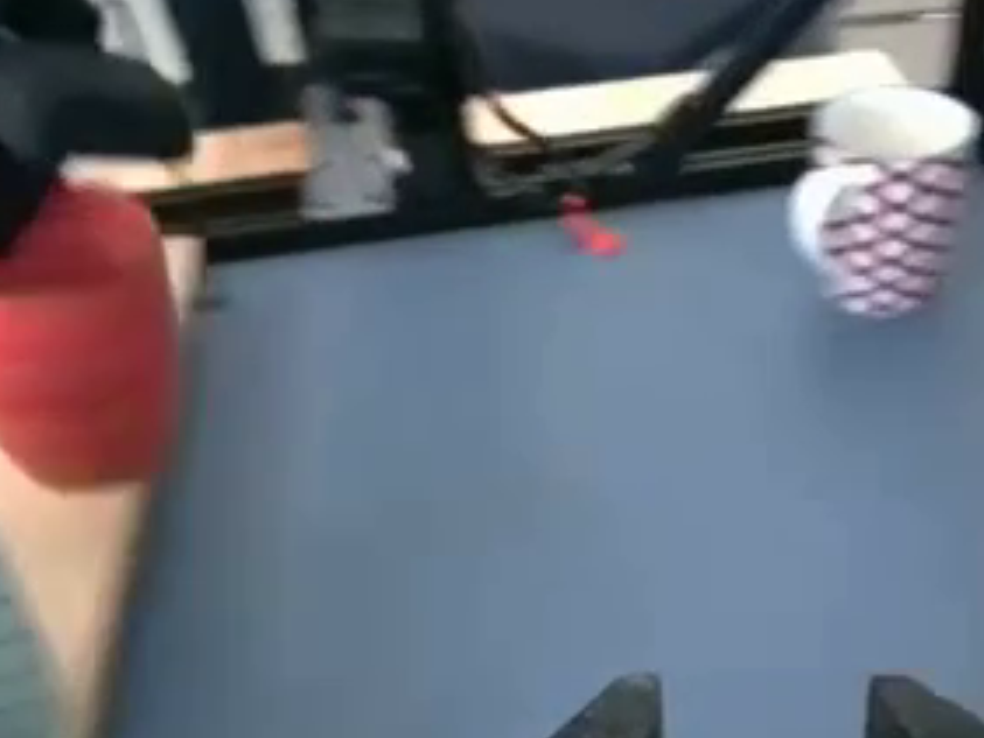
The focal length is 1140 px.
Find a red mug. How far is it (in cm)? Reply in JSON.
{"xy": [50, 323], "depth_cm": 43.1}
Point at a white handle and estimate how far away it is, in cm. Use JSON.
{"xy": [831, 183], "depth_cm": 59.9}
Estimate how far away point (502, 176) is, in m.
0.765
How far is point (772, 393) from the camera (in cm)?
62.2
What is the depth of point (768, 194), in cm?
76.8
